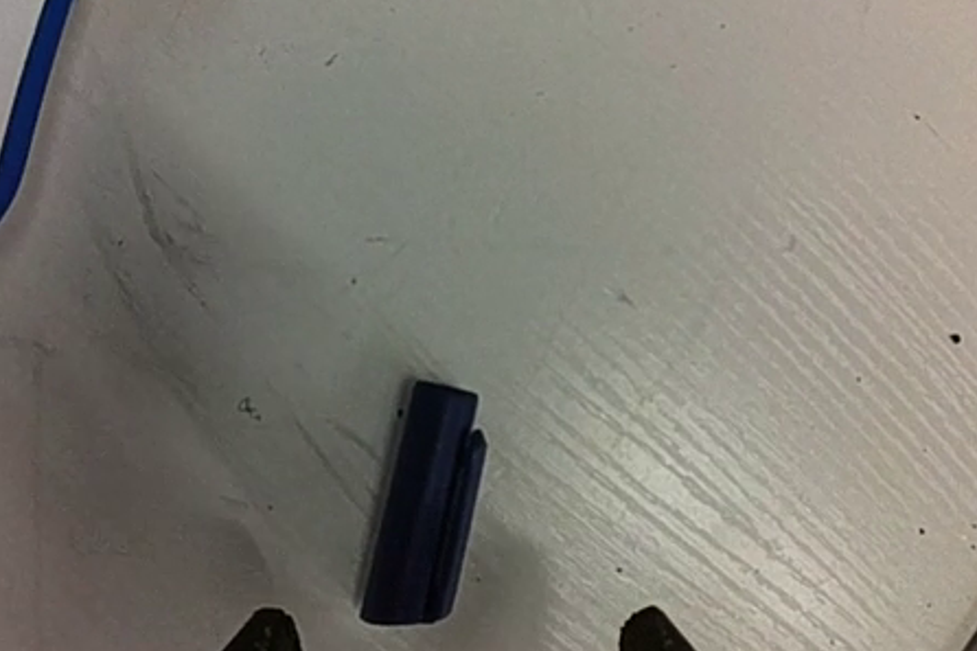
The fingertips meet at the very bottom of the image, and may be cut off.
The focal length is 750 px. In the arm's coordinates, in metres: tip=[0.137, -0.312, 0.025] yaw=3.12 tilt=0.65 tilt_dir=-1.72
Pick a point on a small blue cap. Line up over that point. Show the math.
Small blue cap: pixel (426, 505)
Going straight down, the gripper lands at: (458, 600)
Gap right in the image: about -0.005 m
Gap up in the image: about 0.017 m
Image right, in the arm's axes = (cos(yaw), sin(yaw)) = (cos(3.12), sin(3.12)) = (-1.000, 0.022)
Image up, in the arm's axes = (-sin(yaw), cos(yaw)) = (-0.022, -1.000)
Move = gap right * image right + gap up * image up = -0.005 * (-1.000, 0.022) + 0.017 * (-0.022, -1.000) = (0.005, -0.017) m
New position = tip + move = (0.137, -0.312) + (0.005, -0.017) = (0.142, -0.329) m
Distance to move = sqrt(0.005^2 + (-0.017)^2) = 0.018 m
Lined up already (within 0.02 m)? 0.018 < 0.02, so yes
